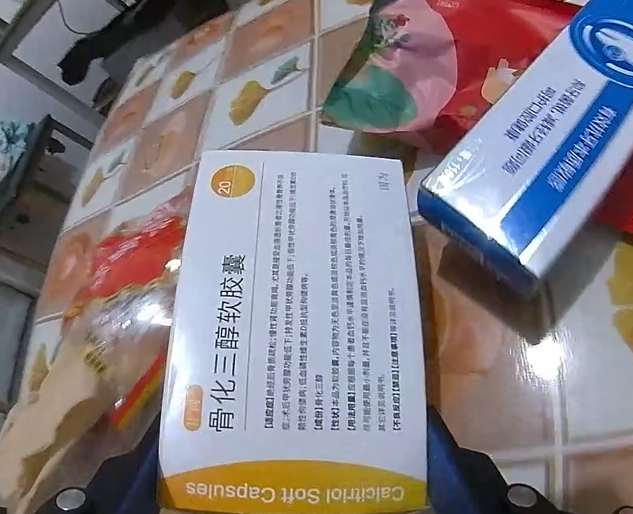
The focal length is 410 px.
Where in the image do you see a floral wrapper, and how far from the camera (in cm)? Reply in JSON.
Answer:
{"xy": [383, 68], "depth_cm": 17.5}

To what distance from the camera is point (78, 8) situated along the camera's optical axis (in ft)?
4.00

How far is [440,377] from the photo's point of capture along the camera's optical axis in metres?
0.14

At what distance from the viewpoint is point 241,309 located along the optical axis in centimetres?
11.1

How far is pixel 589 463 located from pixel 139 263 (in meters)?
0.19

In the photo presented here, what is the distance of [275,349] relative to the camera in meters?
0.11

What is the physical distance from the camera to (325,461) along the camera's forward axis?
9.3 cm

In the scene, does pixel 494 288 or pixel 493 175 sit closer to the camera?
pixel 493 175

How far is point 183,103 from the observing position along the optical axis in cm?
35.5

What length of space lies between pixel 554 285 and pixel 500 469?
0.220 ft

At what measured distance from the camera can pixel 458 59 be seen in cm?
16.5

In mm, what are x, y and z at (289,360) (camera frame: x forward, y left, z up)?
(105, 7, -27)

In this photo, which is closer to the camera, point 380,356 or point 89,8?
point 380,356

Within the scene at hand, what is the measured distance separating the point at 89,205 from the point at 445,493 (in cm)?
39.8

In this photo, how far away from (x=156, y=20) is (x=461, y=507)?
1.25m

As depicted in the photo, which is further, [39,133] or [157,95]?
[39,133]

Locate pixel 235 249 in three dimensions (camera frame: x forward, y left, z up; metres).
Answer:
(0.120, 0.024, 0.002)

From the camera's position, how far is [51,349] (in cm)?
28.8
